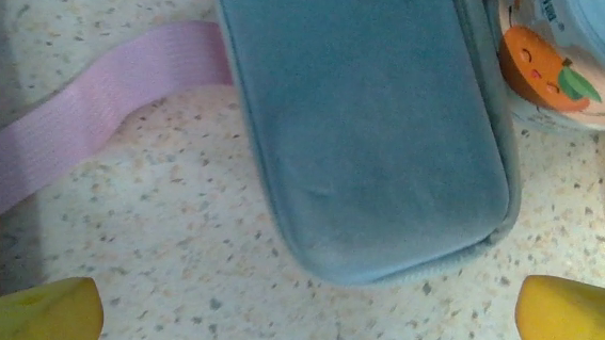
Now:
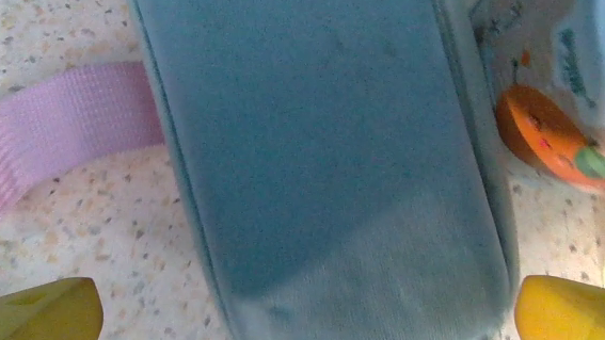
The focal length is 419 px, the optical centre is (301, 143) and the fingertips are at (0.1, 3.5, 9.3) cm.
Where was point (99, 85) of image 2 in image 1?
[181, 37]
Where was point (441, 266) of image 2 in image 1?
[449, 170]
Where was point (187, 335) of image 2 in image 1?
[241, 245]
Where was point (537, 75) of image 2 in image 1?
[524, 14]
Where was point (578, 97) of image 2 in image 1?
[553, 23]
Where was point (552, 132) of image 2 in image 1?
[539, 62]
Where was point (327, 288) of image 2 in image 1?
[355, 178]
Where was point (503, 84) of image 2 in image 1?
[502, 30]
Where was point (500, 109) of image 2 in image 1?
[502, 50]
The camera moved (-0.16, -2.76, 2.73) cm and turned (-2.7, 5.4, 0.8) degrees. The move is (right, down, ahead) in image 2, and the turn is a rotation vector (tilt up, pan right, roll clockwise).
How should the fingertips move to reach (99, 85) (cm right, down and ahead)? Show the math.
Same point in image 1: (181, 37)
Lens distortion: small
With the camera's turn undone = (181, 37) rotated by (2.7, -5.4, -0.8) degrees = (133, 14)
Disparity in y = 14 - 85 = -71 px
Pixels from centre = 14 - 143 = -129 px
Depth = (focal length × move down - pixels from centre × move ahead) / disparity = (419 × (-2.76) - (-129) × 2.73) / (-71) = (-1156.44 - (-352.17)) / (-71) = -804.27 / (-71) = 11.3 cm
Right of the camera = (x - centre x) × depth / focal length = (99 - 301) × 11.3 / 419 = -5.4 cm
Down from the camera = (y - centre y) × depth / focal length = (85 - 143) × 11.3 / 419 = -1.6 cm
Offset = (right, down, depth) - fingertips = (-5.4, -1.6, 11.3) - (0.1, 3.5, 9.3) = (-5.5, -5.1, 2.0) cm
Between the fingers? no
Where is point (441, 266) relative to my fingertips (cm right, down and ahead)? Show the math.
Same point in image 1: (449, 170)
Lens distortion: small
With the camera's turn undone = (449, 170) rotated by (2.7, -5.4, -0.8) degrees = (406, 148)
Disparity in y = 148 - 266 = -118 px
Pixels from centre = 148 - 143 = 5 px
Depth = (focal length × move down - pixels from centre × move ahead) / disparity = (419 × (-2.76) - 5 × 2.73) / (-118) = (-1156.44 - 13.65) / (-118) = -1170.09 / (-118) = 9.9 cm
Right of the camera = (x - centre x) × depth / focal length = (441 - 301) × 9.9 / 419 = 3.3 cm
Down from the camera = (y - centre y) × depth / focal length = (266 - 143) × 9.9 / 419 = 2.9 cm
Offset = (right, down, depth) - fingertips = (3.3, 2.9, 9.9) - (0.1, 3.5, 9.3) = (3.2, -0.6, 0.6) cm
Between the fingers? maybe
